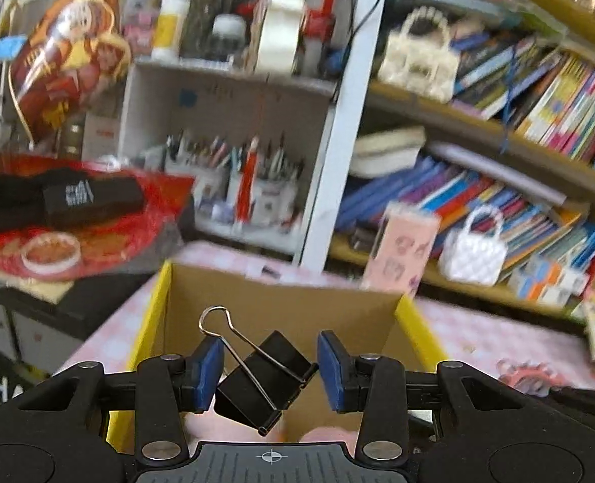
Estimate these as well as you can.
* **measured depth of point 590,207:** 70.8 centimeters
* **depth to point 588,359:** 54.6 centimeters
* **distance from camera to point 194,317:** 34.3 centimeters
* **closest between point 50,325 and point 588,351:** Point 50,325
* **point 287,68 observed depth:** 49.7 centimeters
